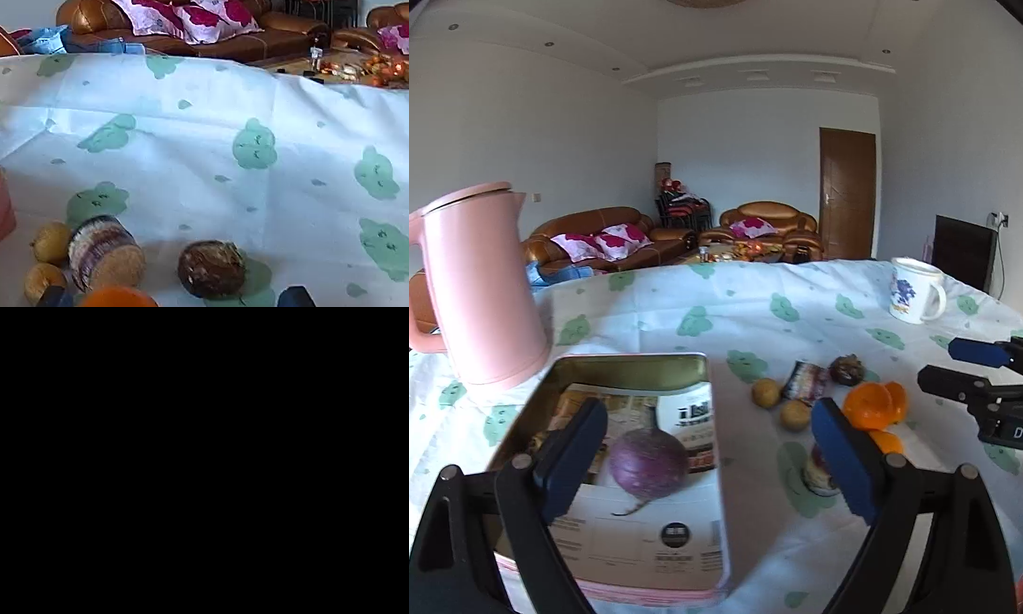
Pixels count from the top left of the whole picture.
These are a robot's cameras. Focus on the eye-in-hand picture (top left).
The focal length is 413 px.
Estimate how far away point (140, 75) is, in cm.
44.6
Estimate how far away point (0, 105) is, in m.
0.46
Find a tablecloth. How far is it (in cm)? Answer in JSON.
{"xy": [303, 161], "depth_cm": 37.7}
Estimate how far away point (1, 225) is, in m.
0.27
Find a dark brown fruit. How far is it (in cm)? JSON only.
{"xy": [212, 268], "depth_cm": 22.7}
